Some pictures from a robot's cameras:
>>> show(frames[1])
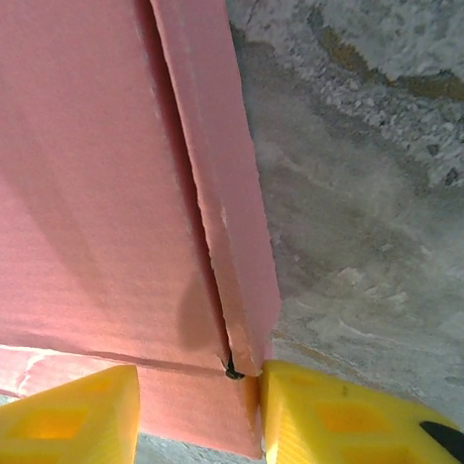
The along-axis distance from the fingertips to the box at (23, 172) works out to one inch.
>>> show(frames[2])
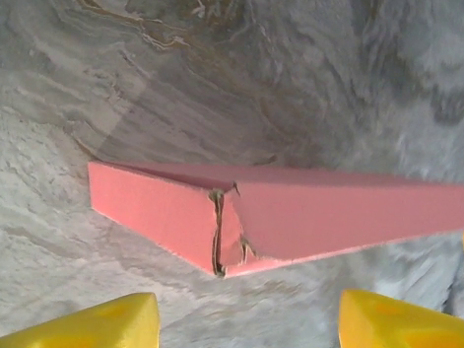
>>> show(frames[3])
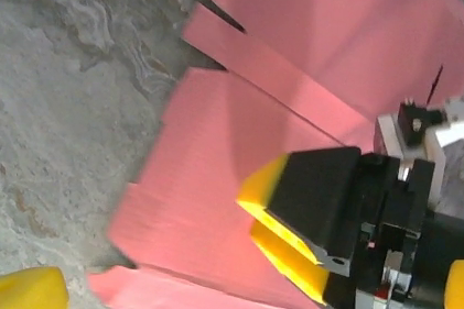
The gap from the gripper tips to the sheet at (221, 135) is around seven inches.
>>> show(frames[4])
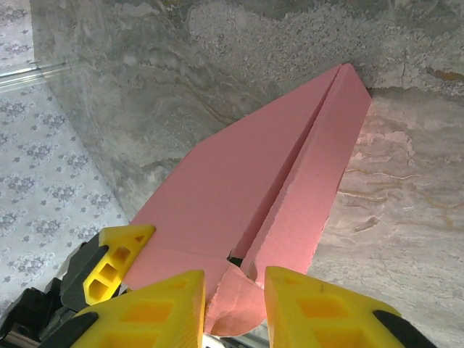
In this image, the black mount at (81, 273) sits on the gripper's left.
